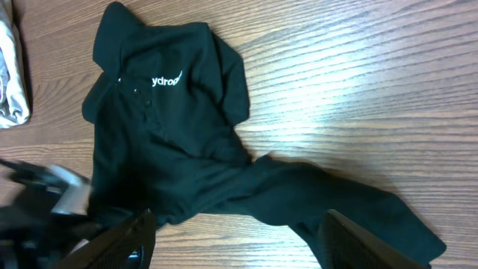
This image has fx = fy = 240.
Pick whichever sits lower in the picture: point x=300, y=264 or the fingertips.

Point x=300, y=264.

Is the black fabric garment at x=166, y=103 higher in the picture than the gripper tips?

Yes.

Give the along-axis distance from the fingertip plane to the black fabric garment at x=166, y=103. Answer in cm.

About 25.4 centimeters.

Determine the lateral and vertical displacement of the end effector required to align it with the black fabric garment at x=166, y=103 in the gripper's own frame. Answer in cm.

10.0 centimeters to the left / 3.1 centimeters down.

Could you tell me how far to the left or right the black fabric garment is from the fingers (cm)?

10.0 centimeters to the left.

